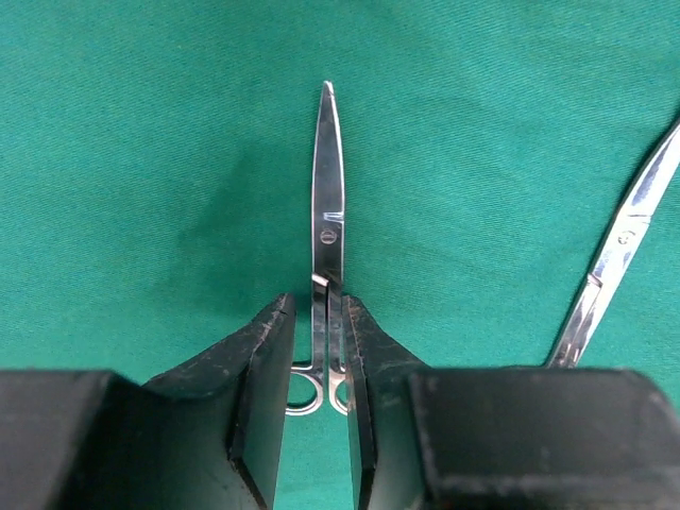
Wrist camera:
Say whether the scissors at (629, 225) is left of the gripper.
No
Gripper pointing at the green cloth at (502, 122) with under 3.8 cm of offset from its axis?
No
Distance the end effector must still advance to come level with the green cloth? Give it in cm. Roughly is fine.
2 cm
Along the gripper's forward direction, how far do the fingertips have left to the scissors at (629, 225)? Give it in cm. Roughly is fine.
1 cm
